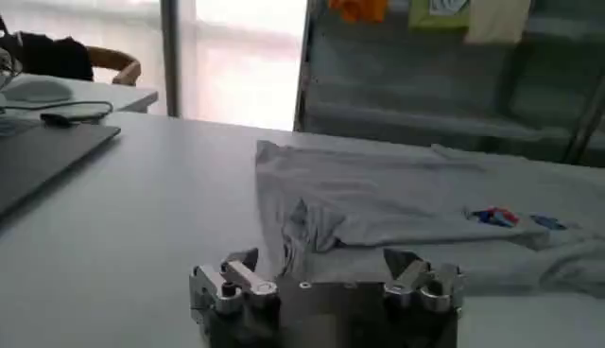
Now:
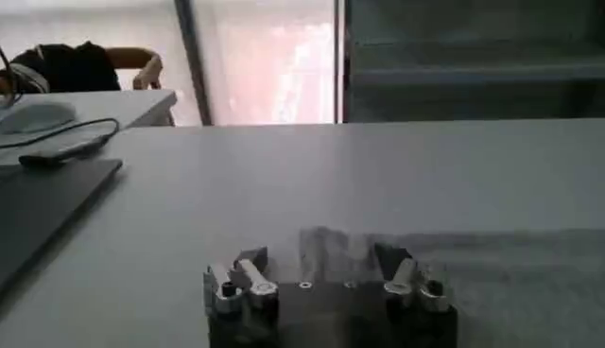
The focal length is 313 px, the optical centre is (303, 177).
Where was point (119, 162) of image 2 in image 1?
[118, 129]
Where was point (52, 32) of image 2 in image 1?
[31, 24]
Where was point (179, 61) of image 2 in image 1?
[155, 70]
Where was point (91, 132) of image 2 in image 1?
[88, 109]
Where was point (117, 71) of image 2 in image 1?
[94, 68]
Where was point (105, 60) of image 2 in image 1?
[84, 56]
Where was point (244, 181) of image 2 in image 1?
[208, 152]
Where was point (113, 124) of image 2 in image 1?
[106, 106]
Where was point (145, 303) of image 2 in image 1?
[140, 199]
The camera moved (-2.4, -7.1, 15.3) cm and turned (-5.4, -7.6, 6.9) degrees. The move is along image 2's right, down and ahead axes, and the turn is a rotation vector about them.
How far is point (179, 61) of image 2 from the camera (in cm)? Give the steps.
Same point in image 1: (155, 70)
Lens distortion: small
With the camera's turn undone = (155, 70) rotated by (5.4, 7.6, -6.9) degrees = (186, 59)
Disparity in x = 186 - 179 = 7 px, too small to triangulate
Depth ~ 155.3 cm
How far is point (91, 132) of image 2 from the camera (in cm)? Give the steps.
Same point in image 1: (88, 109)
Lens distortion: small
With the camera's turn undone = (88, 109) rotated by (5.4, 7.6, -6.9) degrees = (133, 107)
Disparity in x = 133 - 91 = 42 px
Pixels from centre = 133 - 303 = -170 px
Depth = (focal length * move right - pixels from centre * move ahead) / disparity = (313 * (-2.4) - (-170) * 15.3) / 42 = (-751.2 - (-2601)) / 42 = 1849.8 / 42 = 44.0 cm
